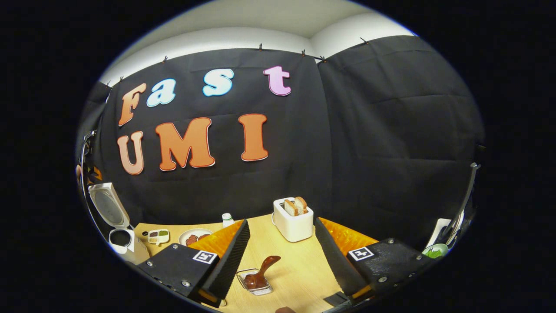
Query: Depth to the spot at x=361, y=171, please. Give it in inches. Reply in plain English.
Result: From the lens, the spot at x=361, y=171 is about 30.6 in away.
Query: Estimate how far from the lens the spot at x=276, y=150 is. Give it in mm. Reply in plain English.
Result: The z-distance from the camera to the spot at x=276, y=150 is 865 mm.
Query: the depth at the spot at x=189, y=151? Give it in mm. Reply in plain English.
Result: The z-distance from the camera to the spot at x=189, y=151 is 689 mm.
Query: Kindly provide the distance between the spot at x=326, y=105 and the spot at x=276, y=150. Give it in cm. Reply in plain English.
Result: Between the spot at x=326, y=105 and the spot at x=276, y=150, the distance is 57.7 cm.
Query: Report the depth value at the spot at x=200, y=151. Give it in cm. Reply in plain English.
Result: The distance from the camera to the spot at x=200, y=151 is 70.6 cm.
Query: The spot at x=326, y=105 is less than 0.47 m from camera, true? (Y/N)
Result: N
